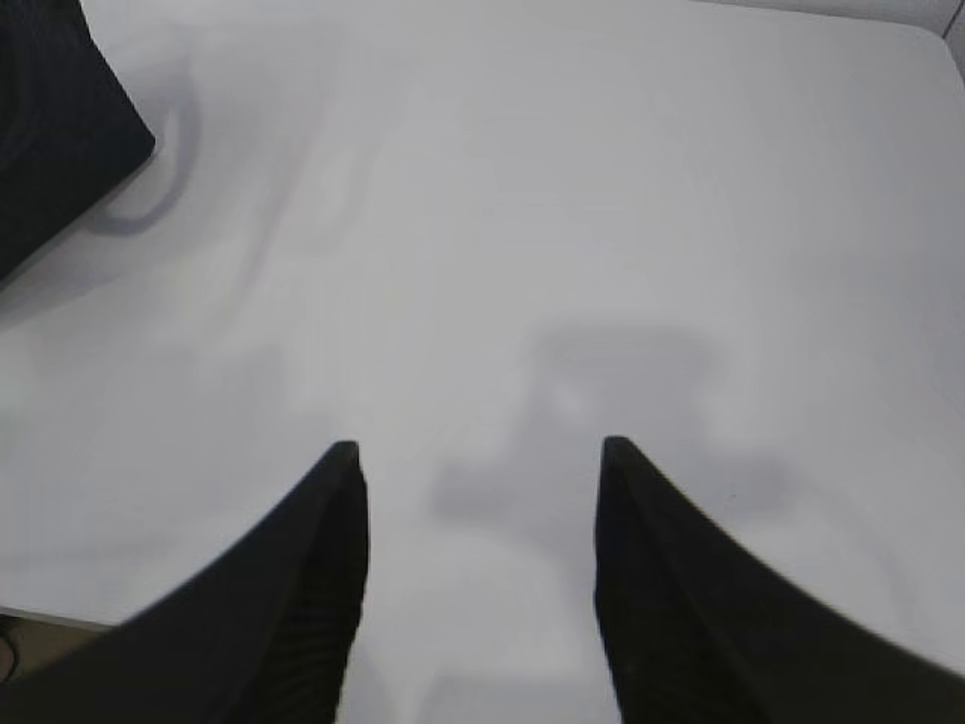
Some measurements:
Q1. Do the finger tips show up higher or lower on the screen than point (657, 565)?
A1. In the photo, the finger tips appear higher than point (657, 565).

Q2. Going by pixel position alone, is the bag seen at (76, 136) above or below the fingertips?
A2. In the shot, the bag seen at (76, 136) is above the fingertips.

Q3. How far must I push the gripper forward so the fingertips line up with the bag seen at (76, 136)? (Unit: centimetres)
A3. 36.6 cm from the fingertips.

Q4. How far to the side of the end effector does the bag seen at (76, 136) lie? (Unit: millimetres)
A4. Roughly 236 mm to the left for the bag seen at (76, 136).

